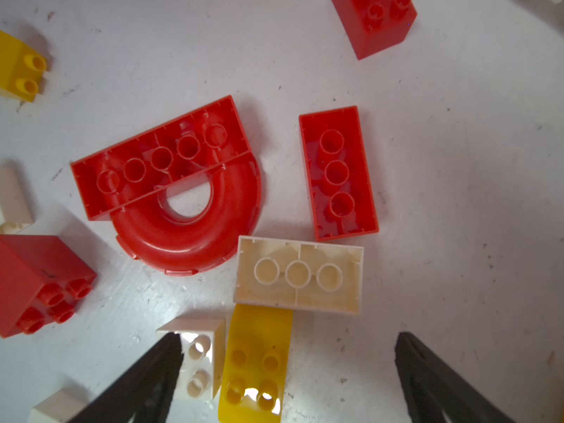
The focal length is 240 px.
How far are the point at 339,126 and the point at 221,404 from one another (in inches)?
5.89

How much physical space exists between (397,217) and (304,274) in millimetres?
67

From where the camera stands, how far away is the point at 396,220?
0.142 m

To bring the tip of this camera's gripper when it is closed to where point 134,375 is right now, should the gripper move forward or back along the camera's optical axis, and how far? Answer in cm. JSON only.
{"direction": "back", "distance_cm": 2.4}

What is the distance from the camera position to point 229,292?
0.479 ft

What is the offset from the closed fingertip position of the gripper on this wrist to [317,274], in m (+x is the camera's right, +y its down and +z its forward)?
(0.016, -0.020, 0.027)

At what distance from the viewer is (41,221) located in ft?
0.521

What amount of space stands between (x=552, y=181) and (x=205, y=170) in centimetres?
20.3

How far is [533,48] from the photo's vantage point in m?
0.146

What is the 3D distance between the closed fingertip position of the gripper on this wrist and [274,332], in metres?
0.032

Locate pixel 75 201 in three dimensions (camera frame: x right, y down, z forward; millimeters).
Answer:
(-136, -6, 159)

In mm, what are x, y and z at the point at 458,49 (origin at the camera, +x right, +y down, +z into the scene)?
(114, -97, 150)

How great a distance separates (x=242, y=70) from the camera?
0.521 feet

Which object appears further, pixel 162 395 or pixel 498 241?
pixel 498 241

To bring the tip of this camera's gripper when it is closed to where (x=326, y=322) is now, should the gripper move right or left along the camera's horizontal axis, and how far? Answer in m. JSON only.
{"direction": "right", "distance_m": 0.024}

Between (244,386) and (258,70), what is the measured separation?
17.5cm

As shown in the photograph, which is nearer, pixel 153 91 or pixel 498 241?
pixel 498 241

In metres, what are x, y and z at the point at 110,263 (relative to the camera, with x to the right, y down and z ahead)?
(-0.109, 0.031, 0.153)

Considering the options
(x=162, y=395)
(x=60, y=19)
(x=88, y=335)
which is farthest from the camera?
(x=60, y=19)

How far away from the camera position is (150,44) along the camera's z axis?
6.52 inches

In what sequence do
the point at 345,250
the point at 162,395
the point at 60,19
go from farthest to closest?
1. the point at 60,19
2. the point at 345,250
3. the point at 162,395

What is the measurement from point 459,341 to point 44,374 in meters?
0.248

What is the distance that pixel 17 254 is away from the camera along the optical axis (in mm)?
125

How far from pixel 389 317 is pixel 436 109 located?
0.403 feet

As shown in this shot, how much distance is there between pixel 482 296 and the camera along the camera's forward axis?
13.4 centimetres

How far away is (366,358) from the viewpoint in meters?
0.136

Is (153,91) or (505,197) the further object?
(153,91)
